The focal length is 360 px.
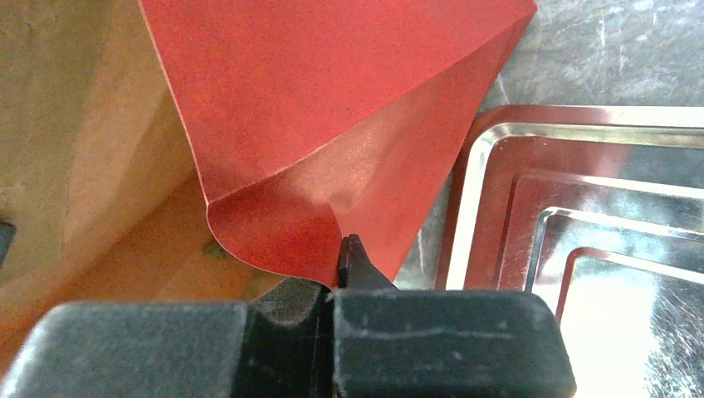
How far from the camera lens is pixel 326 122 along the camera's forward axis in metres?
0.110

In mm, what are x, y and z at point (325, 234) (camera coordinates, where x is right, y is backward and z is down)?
(-11, -124, 13)

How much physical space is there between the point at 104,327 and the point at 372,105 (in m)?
0.104

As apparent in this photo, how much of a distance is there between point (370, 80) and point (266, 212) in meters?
0.062

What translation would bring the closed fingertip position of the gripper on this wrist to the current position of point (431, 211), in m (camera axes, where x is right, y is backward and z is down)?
(0.066, -0.149, -0.007)

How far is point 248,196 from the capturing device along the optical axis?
3.60 inches

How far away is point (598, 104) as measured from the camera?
0.722 ft

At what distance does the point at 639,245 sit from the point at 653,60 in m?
0.106

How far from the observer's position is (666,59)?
0.199 metres

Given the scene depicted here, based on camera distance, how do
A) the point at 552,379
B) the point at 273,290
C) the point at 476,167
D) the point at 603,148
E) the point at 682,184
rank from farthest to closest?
the point at 476,167
the point at 603,148
the point at 682,184
the point at 273,290
the point at 552,379

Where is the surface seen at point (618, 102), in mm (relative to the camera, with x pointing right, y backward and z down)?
(155, -213, -57)

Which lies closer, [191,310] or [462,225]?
[191,310]

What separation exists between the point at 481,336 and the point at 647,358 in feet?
0.797

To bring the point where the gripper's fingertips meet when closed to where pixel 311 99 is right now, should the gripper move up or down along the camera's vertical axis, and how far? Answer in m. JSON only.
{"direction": "up", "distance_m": 0.048}

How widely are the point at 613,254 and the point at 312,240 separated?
0.639ft

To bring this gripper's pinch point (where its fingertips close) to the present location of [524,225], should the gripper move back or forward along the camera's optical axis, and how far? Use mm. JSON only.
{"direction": "forward", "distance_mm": 99}

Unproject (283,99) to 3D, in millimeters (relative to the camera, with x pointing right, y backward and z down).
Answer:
(-22, -105, -28)

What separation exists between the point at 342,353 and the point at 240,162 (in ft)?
0.228

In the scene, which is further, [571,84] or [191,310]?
[571,84]

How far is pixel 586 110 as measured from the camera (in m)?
0.221

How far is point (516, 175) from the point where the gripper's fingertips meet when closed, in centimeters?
15.9

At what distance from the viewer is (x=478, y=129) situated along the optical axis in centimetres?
26.2

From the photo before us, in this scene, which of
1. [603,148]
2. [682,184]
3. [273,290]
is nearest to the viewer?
[273,290]

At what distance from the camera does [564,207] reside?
0.759 feet

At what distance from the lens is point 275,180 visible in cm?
9.5

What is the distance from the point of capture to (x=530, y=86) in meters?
0.246
